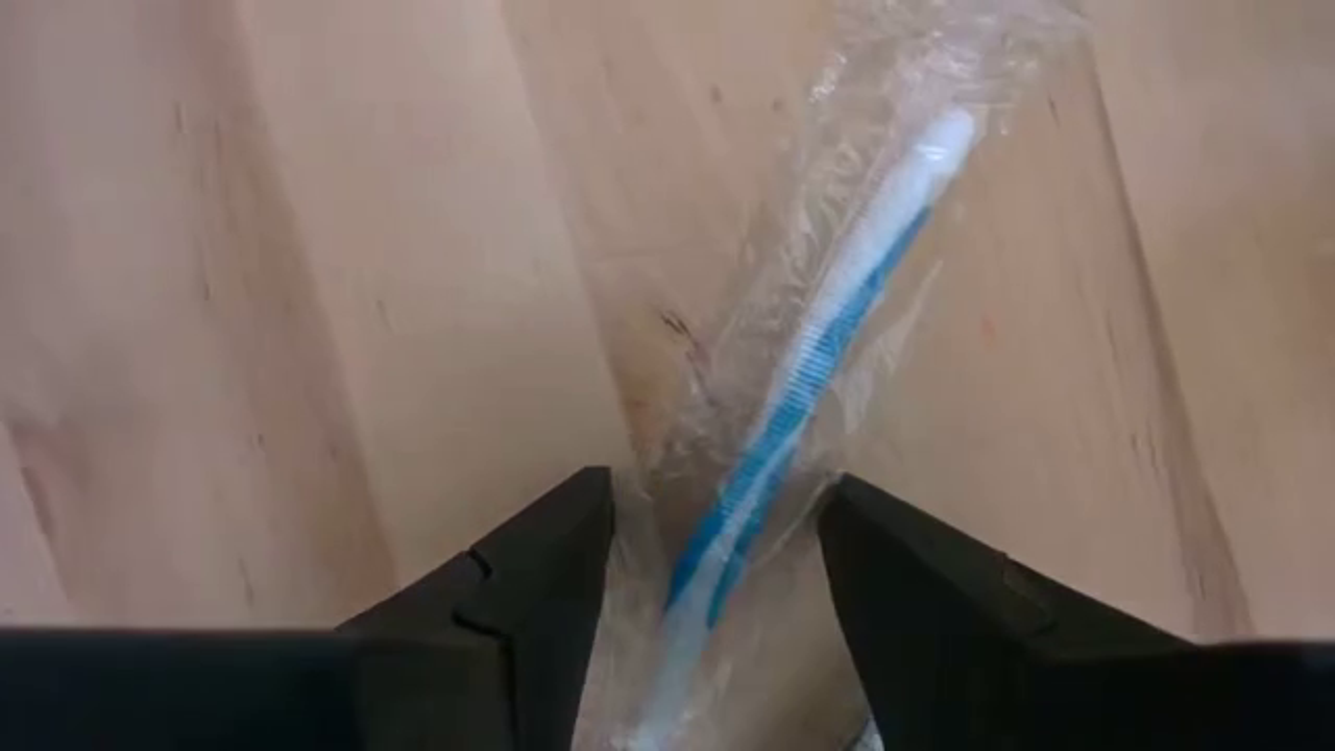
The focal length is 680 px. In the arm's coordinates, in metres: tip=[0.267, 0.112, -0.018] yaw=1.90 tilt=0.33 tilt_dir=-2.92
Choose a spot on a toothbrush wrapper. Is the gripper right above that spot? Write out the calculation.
Toothbrush wrapper: at (835, 313)
Going straight down, the gripper lands at: (727, 493)
Offset right in the image ≈ 0.016 m
Offset up in the image ≈ 0.028 m
Image right, in the arm's axes = (cos(yaw), sin(yaw)) = (cos(1.90), sin(1.90)) = (-0.323, 0.946)
Image up, in the arm's axes = (-sin(yaw), cos(yaw)) = (-0.946, -0.323)
Move = offset right × image right + offset up × image up = 0.016 × (-0.323, 0.946) + 0.028 × (-0.946, -0.323) = (-0.032, 0.006) m
Goal = tip + move = (0.267, 0.112) + (-0.032, 0.006) = (0.235, 0.118) m
Distance to move = √((-0.032)² + 0.006²) = 0.033 m
Lined up (within 0.02 m)? 0.033 ≥ 0.02, so no
